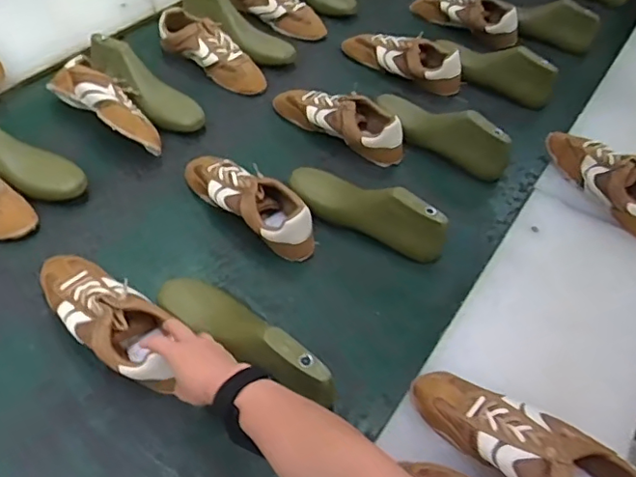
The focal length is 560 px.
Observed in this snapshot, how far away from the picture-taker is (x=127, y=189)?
0.885 meters

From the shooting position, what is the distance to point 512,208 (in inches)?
38.13

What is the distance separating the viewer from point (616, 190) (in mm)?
890

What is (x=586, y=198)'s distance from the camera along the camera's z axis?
36.74 inches

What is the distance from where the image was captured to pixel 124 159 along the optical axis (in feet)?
3.032

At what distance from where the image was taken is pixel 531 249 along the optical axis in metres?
0.838

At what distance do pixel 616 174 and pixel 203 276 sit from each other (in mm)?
643

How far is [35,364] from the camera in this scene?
0.674m

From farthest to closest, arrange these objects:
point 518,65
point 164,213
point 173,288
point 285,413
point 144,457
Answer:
point 518,65, point 164,213, point 173,288, point 144,457, point 285,413

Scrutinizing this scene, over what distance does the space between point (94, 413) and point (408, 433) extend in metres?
0.369

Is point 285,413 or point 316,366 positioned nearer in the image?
point 285,413

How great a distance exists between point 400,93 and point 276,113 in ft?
0.870

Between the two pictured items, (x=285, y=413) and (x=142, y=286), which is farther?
(x=142, y=286)

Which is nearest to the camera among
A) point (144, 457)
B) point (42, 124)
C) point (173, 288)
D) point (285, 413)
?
point (285, 413)

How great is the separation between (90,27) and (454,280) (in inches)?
35.86

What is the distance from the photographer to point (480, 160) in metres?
0.995

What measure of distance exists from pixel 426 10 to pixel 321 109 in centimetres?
53.3

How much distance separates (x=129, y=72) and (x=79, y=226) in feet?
1.016

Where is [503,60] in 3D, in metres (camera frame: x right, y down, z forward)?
(0.361, -0.347, 1.122)

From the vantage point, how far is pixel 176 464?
0.620m

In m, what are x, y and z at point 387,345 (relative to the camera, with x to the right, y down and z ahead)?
(0.096, 0.149, 0.779)

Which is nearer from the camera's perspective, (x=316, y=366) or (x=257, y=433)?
(x=257, y=433)

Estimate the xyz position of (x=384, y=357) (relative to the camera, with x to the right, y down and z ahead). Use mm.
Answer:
(90, 163, 764)
